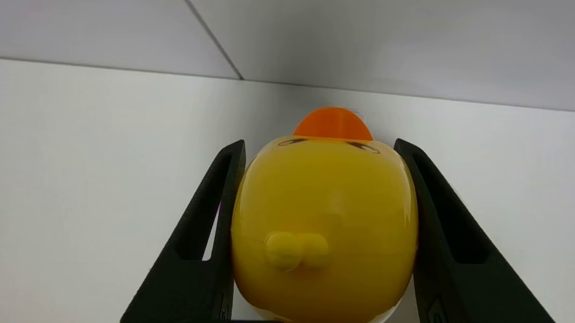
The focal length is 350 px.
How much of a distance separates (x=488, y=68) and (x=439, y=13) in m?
0.068

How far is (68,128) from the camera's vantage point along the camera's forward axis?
32.6 centimetres

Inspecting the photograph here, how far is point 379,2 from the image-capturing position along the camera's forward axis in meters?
0.175

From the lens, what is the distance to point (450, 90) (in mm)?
255

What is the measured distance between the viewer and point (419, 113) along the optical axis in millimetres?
276

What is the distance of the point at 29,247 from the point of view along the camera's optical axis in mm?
301

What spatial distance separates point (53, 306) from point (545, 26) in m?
0.385

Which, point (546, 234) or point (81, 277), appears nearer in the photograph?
point (546, 234)

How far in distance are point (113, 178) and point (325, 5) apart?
0.757 ft

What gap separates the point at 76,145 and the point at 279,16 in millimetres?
233

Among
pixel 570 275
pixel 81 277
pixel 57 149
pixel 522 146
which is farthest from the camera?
pixel 57 149

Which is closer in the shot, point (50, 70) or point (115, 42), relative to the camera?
point (115, 42)

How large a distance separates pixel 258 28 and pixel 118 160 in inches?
7.04

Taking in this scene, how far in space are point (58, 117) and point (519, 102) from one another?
15.52 inches

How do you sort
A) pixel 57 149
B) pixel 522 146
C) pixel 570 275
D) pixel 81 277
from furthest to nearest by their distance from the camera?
1. pixel 57 149
2. pixel 81 277
3. pixel 522 146
4. pixel 570 275

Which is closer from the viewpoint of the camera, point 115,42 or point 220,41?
point 220,41

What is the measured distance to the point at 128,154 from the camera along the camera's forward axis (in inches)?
12.15

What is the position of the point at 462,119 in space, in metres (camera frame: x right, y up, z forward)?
(0.134, 0.033, 0.269)

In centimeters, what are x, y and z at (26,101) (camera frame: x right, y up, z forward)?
(-25.6, 5.9, 34.2)

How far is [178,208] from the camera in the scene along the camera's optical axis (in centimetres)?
28.8

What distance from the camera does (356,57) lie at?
0.762 feet

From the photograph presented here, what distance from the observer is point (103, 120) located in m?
0.322

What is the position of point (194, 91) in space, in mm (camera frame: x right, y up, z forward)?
(-83, 62, 314)
